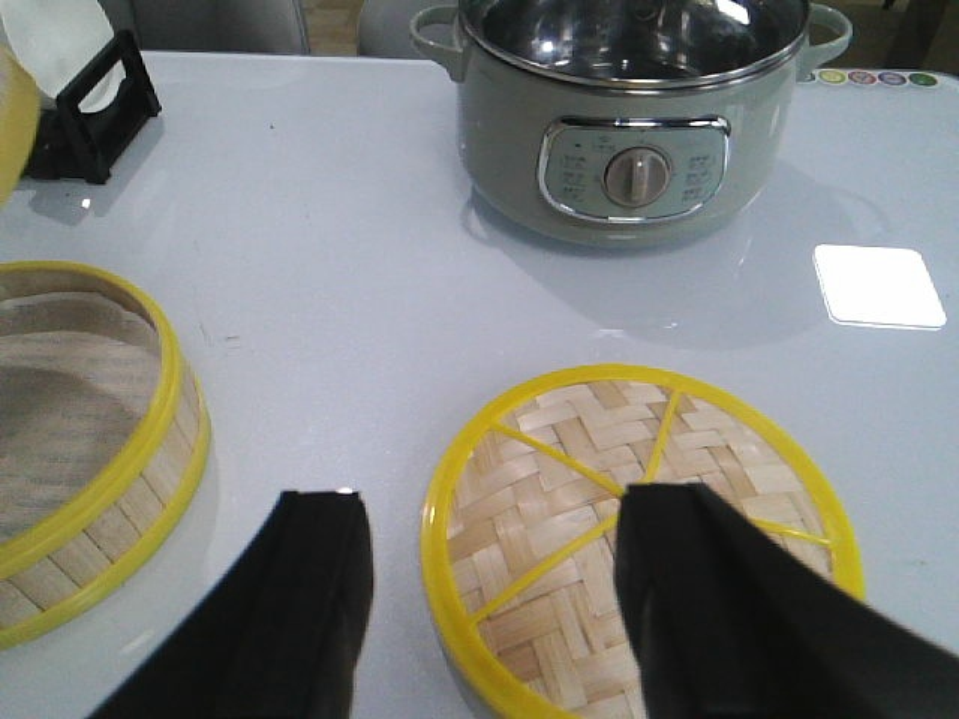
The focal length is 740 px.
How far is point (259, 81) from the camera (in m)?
0.732
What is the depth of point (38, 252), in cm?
56.4
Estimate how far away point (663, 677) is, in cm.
8.4
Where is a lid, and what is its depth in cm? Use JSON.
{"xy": [751, 41], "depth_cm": 50.5}
